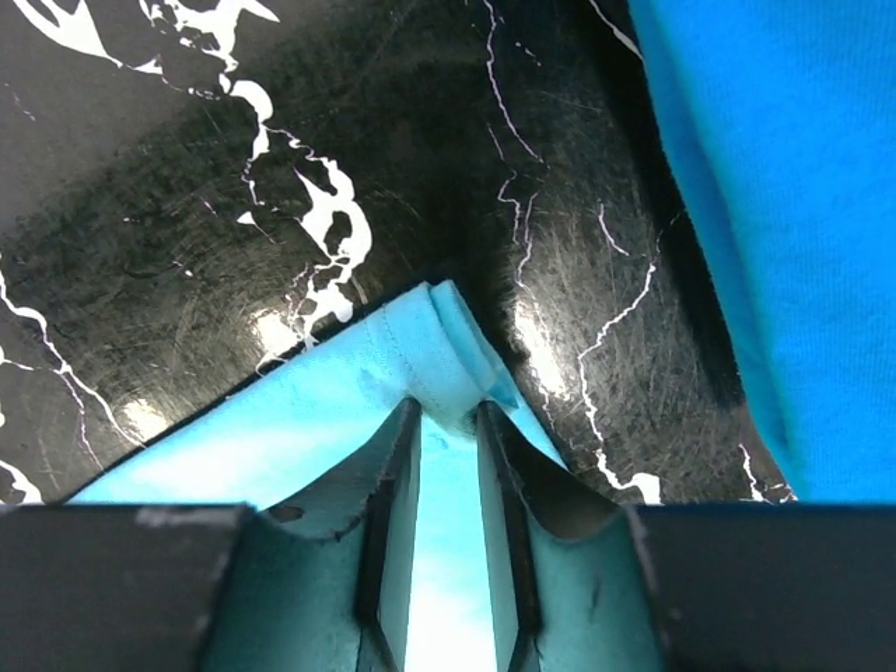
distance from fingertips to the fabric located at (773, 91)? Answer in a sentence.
I'd put it at 0.104 m.
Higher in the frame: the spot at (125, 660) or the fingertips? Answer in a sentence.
The fingertips are higher in the frame.
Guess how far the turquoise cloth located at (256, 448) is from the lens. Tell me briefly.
Around 0.160 m.
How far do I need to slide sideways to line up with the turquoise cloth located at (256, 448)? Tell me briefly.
About 0.056 m to the left.
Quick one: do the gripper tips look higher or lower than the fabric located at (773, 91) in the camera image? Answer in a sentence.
The gripper tips are lower in the camera image.
